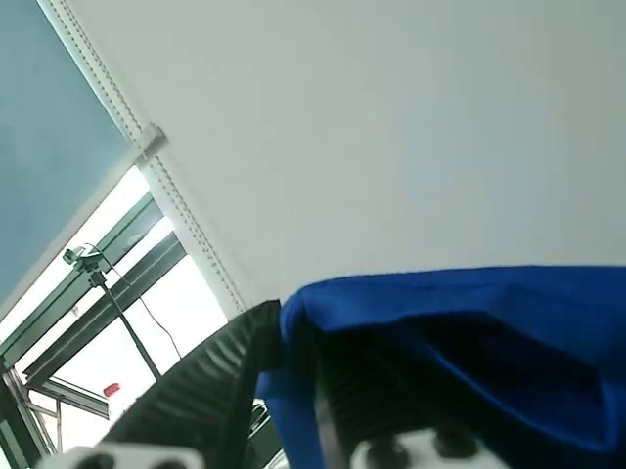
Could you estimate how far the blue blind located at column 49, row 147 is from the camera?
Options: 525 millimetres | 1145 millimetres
1145 millimetres
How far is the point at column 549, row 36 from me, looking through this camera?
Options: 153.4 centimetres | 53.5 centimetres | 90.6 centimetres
53.5 centimetres
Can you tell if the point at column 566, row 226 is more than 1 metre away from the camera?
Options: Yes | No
No
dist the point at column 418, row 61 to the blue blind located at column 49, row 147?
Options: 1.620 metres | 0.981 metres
0.981 metres
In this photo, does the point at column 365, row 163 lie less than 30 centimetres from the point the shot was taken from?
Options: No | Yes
No
